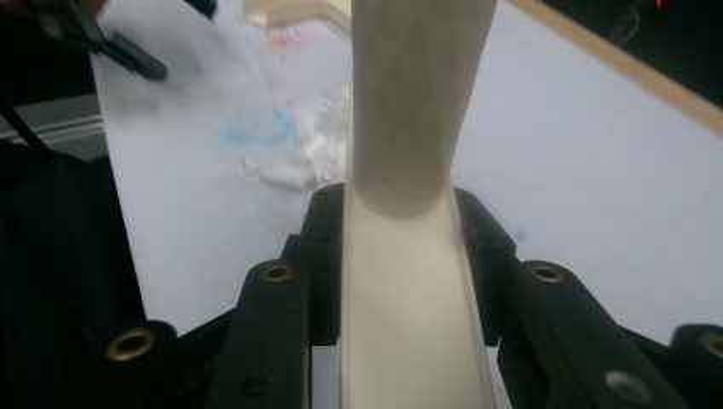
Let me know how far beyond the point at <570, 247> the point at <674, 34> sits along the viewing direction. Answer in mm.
By about 1200 mm.
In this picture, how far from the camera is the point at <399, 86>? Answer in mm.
73 mm.
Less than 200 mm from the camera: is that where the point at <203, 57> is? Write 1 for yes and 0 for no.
0
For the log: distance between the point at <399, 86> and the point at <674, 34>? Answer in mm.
They're about 1960 mm apart.
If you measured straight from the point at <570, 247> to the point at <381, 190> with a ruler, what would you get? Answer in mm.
212 mm
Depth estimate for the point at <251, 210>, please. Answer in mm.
241 mm, roughly.
